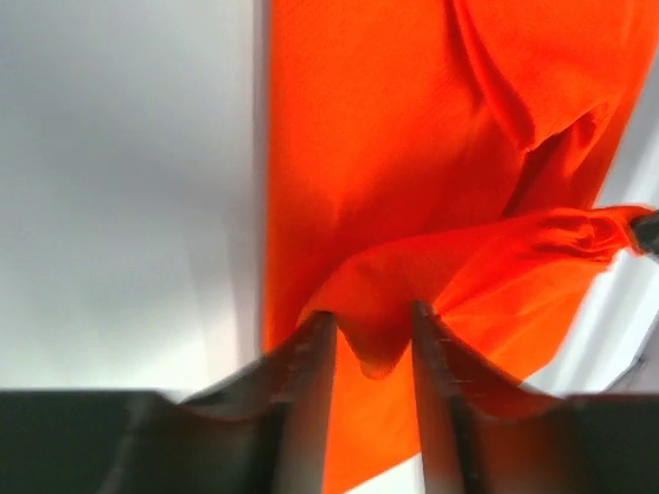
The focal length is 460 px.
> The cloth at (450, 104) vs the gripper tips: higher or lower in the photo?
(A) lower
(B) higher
B
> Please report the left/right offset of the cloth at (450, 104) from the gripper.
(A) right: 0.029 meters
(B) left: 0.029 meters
A
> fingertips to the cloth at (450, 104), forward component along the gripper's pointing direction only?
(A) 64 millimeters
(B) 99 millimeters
A
